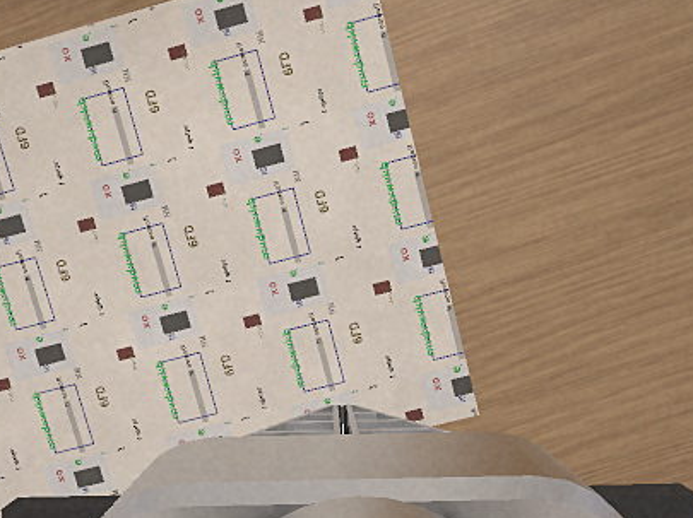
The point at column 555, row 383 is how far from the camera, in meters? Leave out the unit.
0.229
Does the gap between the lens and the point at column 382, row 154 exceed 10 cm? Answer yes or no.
Yes.
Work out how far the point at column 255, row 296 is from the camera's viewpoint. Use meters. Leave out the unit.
0.228
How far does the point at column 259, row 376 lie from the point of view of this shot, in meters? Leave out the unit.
0.229
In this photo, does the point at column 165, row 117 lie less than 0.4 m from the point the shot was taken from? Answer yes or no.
Yes.
